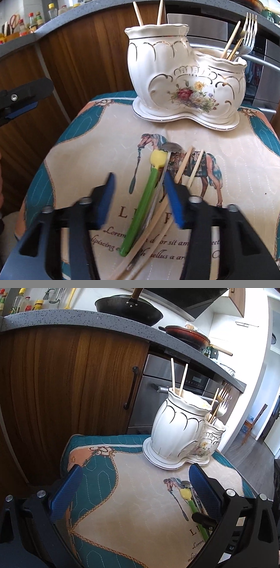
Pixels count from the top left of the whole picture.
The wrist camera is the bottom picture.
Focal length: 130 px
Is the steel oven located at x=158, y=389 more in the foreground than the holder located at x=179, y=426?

no

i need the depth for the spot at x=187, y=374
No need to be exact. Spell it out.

five hundred nine millimetres

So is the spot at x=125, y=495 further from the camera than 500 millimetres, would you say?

no

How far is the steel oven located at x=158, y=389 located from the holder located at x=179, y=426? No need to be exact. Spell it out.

two hundred seventy-two millimetres

